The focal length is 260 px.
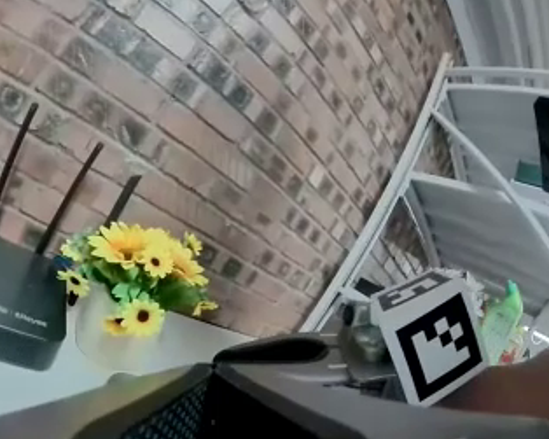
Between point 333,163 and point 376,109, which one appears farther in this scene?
point 376,109

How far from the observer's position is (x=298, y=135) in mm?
603

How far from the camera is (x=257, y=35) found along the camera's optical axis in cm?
47.9

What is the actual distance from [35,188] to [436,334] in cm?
50.5

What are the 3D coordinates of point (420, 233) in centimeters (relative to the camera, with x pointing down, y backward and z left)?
(5.6, -114.8, -64.8)

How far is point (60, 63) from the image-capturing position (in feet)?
0.924

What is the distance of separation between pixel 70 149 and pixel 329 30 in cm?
63.5

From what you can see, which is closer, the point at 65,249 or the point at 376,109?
the point at 65,249

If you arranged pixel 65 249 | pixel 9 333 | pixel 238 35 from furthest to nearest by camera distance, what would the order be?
pixel 238 35, pixel 65 249, pixel 9 333

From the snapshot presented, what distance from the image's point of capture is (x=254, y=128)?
52.8 centimetres

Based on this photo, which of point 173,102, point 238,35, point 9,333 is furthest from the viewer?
point 238,35

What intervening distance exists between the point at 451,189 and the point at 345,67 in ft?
1.533

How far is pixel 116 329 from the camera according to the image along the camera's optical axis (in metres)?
0.199

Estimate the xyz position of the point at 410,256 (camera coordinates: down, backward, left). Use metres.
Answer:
(0.159, -1.182, -0.620)

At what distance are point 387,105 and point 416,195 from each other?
0.326 m

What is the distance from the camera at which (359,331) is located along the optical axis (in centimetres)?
19.5

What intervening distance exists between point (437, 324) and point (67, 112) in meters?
0.496

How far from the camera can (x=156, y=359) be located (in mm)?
323

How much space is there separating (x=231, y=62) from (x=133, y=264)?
41.9cm

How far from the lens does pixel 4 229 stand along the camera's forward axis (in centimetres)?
27.9

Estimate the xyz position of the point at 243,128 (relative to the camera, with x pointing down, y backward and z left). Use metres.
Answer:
(-0.182, -0.513, 0.056)

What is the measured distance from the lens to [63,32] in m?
0.271

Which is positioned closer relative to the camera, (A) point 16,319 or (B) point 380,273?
(A) point 16,319
